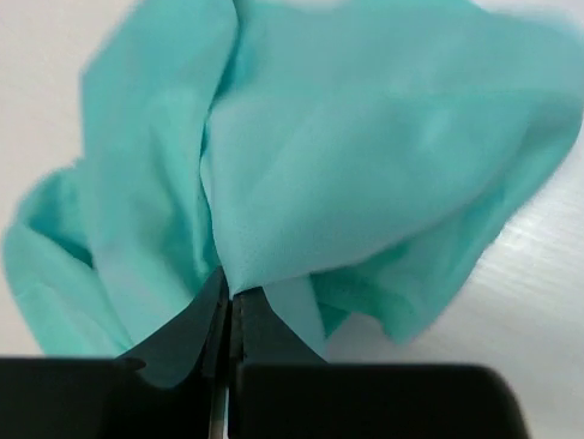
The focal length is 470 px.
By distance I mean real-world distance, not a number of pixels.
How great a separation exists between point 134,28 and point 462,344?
0.870ft

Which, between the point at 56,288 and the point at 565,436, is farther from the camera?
the point at 56,288

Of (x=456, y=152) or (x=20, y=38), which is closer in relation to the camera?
(x=456, y=152)

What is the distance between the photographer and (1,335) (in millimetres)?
318

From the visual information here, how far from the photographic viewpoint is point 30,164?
316mm

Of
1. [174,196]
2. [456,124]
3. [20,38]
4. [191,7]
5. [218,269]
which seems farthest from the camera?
[20,38]

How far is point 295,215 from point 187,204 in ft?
0.299

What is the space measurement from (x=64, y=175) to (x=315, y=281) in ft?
0.594

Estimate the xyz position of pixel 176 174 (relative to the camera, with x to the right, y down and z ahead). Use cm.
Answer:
(-6.1, -2.4, 24.7)

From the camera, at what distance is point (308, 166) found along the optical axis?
190 mm

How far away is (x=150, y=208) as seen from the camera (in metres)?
0.248

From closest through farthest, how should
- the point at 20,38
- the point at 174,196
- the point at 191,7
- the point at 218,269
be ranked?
the point at 218,269 → the point at 174,196 → the point at 191,7 → the point at 20,38

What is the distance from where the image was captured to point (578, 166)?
0.232 m

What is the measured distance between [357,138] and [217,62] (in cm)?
10.0

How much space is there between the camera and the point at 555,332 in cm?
23.2

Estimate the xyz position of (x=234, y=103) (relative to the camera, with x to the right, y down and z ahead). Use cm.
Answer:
(-2.9, -5.7, 23.2)

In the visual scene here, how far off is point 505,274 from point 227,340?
18.7 cm

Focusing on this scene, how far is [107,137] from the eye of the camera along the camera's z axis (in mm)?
282

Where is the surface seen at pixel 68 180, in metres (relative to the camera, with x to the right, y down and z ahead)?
(-0.145, -0.025, 0.294)

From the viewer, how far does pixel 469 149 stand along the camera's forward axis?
8.67 inches

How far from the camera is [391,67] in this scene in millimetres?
239

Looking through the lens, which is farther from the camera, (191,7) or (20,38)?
(20,38)

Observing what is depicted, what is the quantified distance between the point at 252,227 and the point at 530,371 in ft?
0.547
